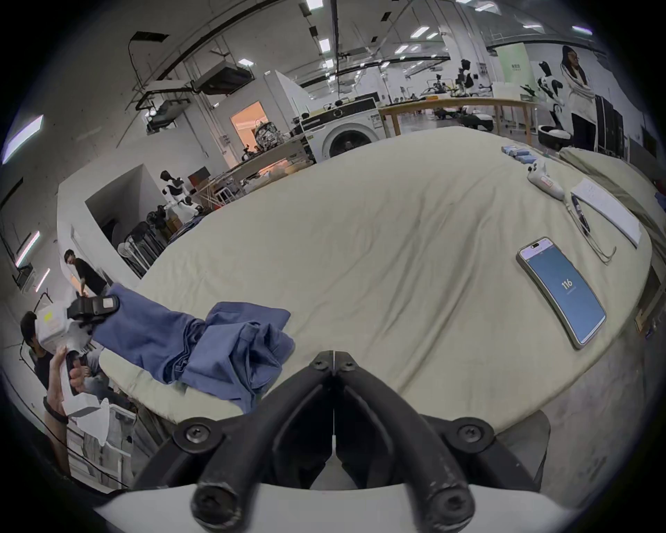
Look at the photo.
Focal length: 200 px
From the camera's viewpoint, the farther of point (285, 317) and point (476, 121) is point (476, 121).
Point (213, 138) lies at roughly 4.5 m from the camera.
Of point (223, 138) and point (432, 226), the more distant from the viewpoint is point (223, 138).
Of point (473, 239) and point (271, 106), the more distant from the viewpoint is point (271, 106).
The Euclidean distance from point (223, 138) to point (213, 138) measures 0.5 m.
